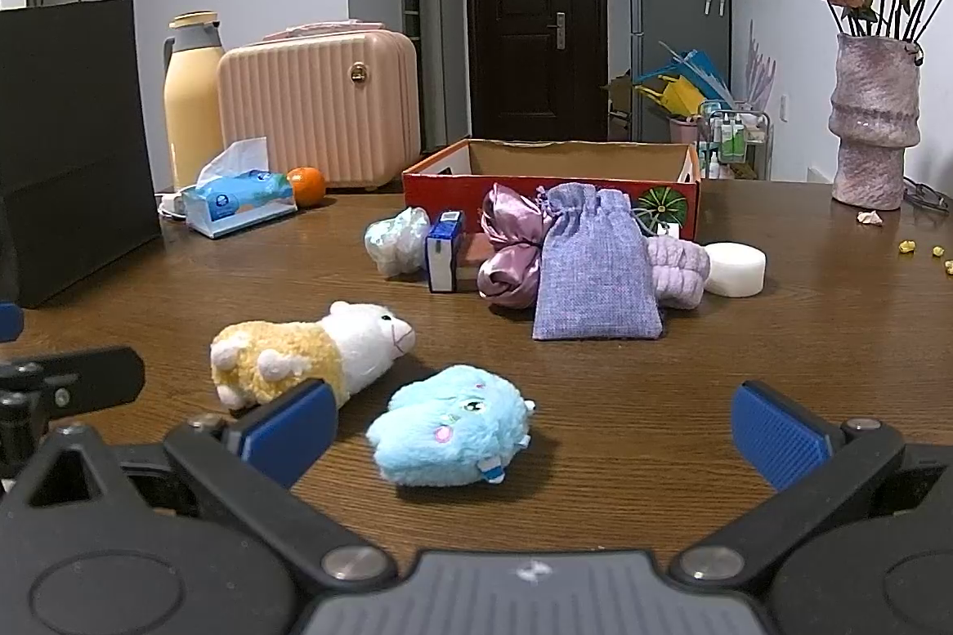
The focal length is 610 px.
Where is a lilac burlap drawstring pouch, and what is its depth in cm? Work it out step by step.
Location: (596, 273)
Opposite edges: (541, 261), (647, 261)
Size in pixels = 647 - 541 = 106 px
Actual size ≈ 8.2 cm
Distance from the camera = focal length * actual size / size in pixels = 610 * 8.2 / 106 = 47.2 cm
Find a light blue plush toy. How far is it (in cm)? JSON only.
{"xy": [454, 428], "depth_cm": 28.8}
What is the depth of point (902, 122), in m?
0.689
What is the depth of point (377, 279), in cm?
56.3
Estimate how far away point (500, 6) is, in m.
4.789
